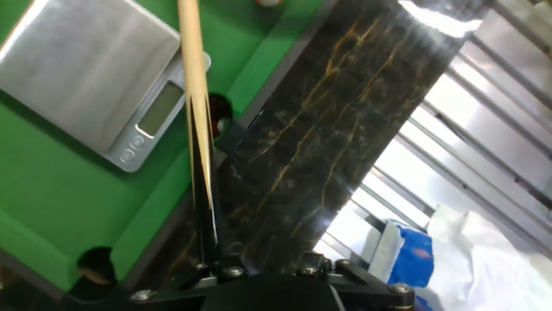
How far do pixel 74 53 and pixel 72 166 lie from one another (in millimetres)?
82

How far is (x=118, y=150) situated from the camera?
0.938ft

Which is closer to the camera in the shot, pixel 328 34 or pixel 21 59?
pixel 21 59

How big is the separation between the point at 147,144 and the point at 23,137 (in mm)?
92

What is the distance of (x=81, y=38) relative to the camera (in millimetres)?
279

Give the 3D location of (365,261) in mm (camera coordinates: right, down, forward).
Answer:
(83, 105, 375)

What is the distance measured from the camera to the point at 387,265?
1.119 feet

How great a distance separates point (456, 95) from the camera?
378mm

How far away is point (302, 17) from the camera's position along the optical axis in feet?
0.950

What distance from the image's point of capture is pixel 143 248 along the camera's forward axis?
28.4cm

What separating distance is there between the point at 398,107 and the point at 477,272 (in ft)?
0.521

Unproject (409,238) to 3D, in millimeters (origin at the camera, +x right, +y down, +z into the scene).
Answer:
(114, 75, 341)

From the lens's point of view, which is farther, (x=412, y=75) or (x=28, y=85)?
(x=412, y=75)

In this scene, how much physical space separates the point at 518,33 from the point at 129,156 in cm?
37.5

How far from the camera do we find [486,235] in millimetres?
366

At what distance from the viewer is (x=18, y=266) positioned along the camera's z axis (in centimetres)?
27.6

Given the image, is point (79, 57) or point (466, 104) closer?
point (79, 57)

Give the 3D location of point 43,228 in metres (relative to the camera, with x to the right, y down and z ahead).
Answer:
(-0.175, 0.057, 0.292)

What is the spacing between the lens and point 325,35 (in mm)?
363

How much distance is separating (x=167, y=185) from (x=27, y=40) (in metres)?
0.142

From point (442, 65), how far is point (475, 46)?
0.039 metres
